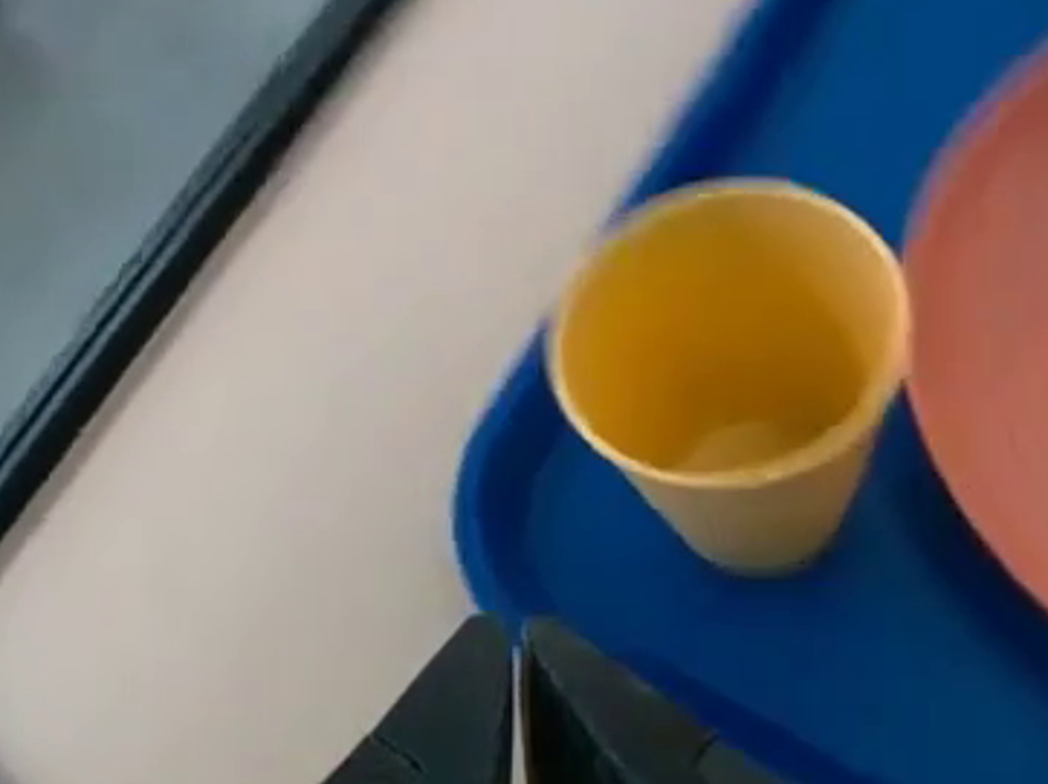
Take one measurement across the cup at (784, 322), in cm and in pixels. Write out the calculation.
Physical size ≈ 9.0 cm
Edge pixels: (628, 479), (872, 236)
Size in pixels = √((872 − 628)² + (479 − 236)²) = 344 px
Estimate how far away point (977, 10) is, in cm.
40.1
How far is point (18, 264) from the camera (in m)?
2.117
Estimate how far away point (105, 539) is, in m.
0.461
